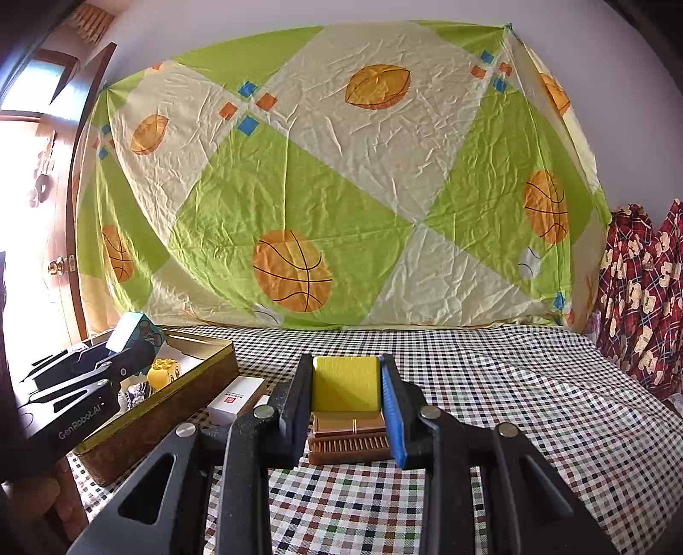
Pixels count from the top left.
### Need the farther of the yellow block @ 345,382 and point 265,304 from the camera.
point 265,304

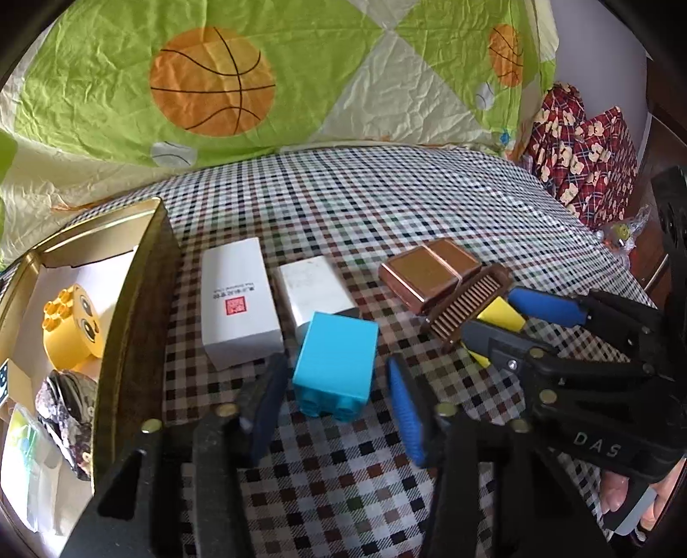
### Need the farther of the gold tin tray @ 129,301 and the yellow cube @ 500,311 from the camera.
the yellow cube

